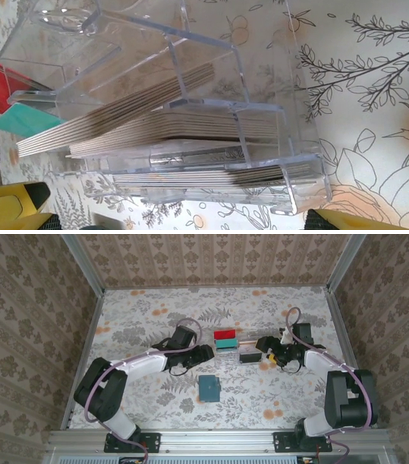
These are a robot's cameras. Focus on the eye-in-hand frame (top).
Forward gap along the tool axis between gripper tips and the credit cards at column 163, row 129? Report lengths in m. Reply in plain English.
Along the tool axis, the credit cards at column 163, row 129 sits beyond the tool tip by 0.018 meters.
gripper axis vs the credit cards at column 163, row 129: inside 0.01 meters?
no
